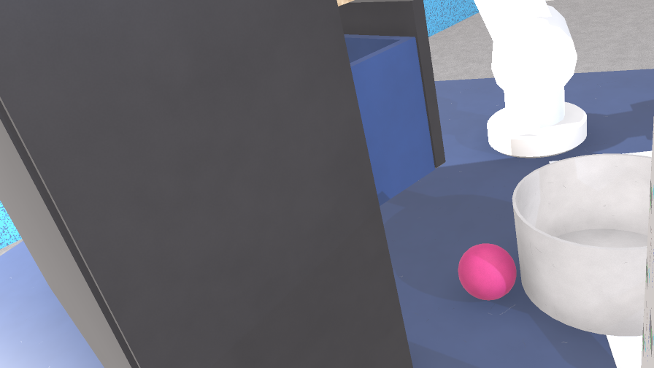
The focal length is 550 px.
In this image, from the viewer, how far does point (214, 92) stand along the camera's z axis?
11.79 inches

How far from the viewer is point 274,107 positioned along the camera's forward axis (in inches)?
12.84

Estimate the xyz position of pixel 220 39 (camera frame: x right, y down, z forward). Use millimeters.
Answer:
(-57, -77, 295)

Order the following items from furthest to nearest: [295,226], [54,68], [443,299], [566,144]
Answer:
[566,144], [443,299], [295,226], [54,68]

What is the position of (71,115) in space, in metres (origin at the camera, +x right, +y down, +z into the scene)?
(-0.119, -0.032, 0.256)

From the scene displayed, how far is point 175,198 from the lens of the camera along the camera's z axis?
29.9 centimetres

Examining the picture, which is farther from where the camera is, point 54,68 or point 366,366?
point 366,366

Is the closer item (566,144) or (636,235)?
(636,235)

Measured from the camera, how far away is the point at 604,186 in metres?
0.588

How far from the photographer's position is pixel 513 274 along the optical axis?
53.5 centimetres

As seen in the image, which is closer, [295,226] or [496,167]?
[295,226]

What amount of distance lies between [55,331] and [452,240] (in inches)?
19.78

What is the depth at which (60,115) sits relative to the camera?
253mm

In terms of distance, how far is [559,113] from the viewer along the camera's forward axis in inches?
31.33

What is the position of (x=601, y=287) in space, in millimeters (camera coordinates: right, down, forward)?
(232, 87, 464)

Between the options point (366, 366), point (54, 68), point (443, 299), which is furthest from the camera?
point (443, 299)

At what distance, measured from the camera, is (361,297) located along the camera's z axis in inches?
16.29

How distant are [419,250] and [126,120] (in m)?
0.456

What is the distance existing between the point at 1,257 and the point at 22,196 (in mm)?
649

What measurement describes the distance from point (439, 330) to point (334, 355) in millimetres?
166

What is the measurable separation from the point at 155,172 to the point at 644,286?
39.8 cm

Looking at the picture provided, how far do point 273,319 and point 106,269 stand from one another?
4.74 inches

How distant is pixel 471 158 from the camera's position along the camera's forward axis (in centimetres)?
83.6
